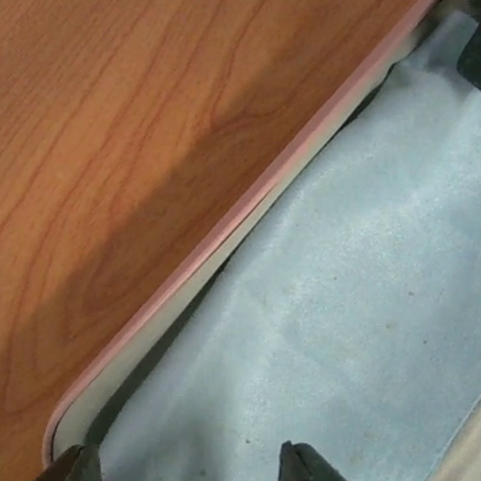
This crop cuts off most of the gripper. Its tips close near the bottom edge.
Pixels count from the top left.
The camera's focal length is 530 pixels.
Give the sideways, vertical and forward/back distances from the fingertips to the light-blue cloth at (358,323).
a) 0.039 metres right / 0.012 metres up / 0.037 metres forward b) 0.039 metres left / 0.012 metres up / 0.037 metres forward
a
